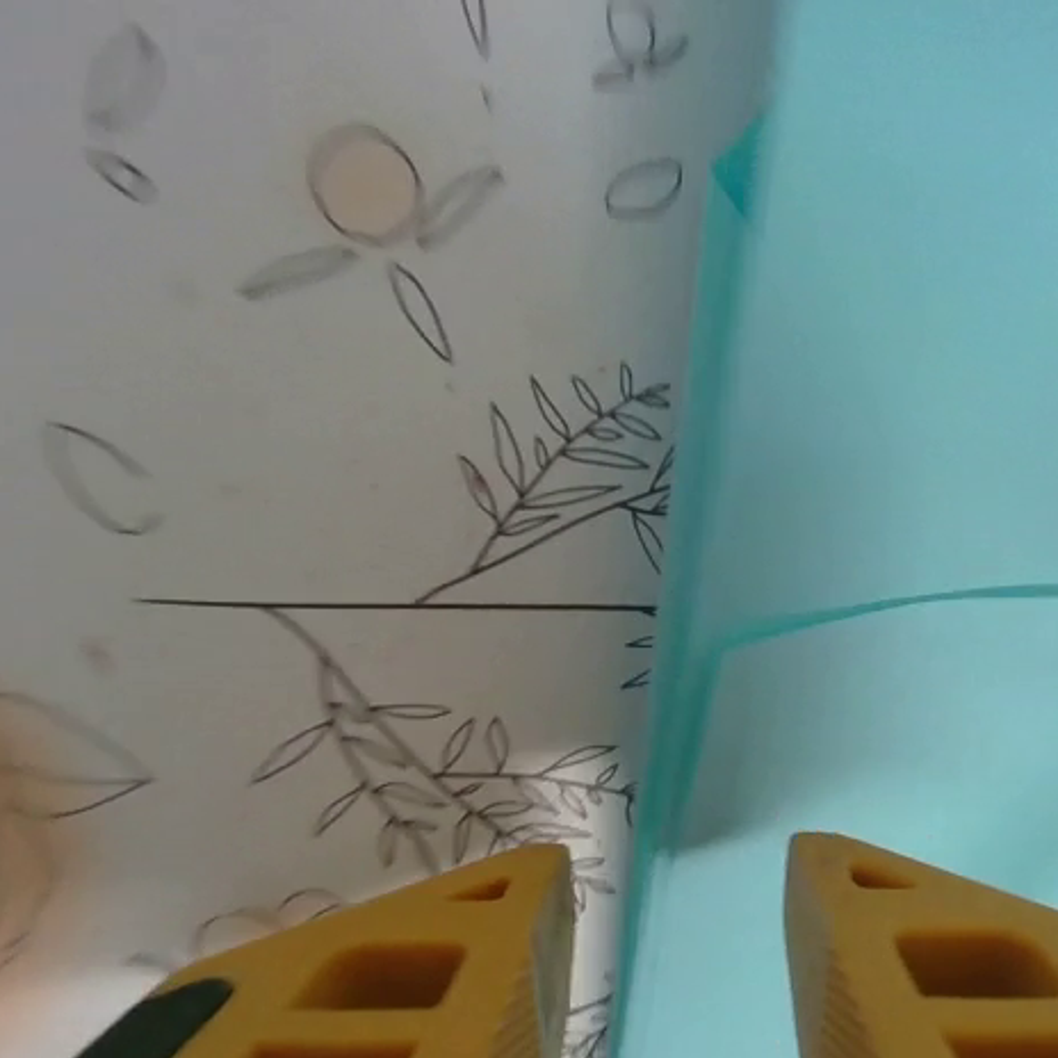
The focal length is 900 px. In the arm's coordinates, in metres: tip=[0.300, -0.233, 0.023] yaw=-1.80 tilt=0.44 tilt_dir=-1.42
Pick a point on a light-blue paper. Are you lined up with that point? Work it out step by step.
Light-blue paper: pixel (1047, 320)
Spot straight below the gripper: (628, 809)
Offset right in the picture ≈ 0.053 m
Offset up in the picture ≈ 0.054 m
Picture right, in the arm's axes = (cos(yaw), sin(yaw)) = (cos(-1.80), sin(-1.80)) = (-0.227, -0.974)
Picture up, in the arm's axes = (-sin(yaw), cos(yaw)) = (0.974, -0.227)
Move = offset right × picture right + offset up × picture up = 0.053 × (-0.227, -0.974) + 0.054 × (0.974, -0.227) = (0.041, -0.064) m
Target = tip + move = (0.300, -0.233) + (0.041, -0.064) = (0.341, -0.297) m
Distance to move = √(0.041² + (-0.064)²) = 0.076 m
Lined up (within 0.02 m)? 0.076 ≥ 0.02, so no
